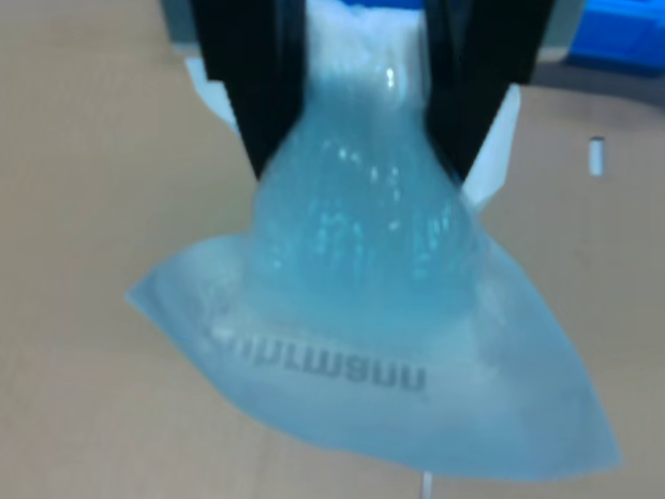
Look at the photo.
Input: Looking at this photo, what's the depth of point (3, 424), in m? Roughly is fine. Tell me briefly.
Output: The z-distance from the camera to point (3, 424) is 0.31 m.
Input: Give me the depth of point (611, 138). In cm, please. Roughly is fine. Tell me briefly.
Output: Point (611, 138) has a depth from the camera of 40 cm.
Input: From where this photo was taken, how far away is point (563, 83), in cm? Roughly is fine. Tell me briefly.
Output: The z-distance from the camera to point (563, 83) is 42 cm.
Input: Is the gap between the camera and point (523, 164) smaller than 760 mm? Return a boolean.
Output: true
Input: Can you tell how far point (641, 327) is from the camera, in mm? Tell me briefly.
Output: The range from the camera to point (641, 327) is 343 mm.
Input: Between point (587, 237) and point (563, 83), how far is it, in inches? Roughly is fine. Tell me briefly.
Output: The direct distance between point (563, 83) and point (587, 237) works out to 4 in.
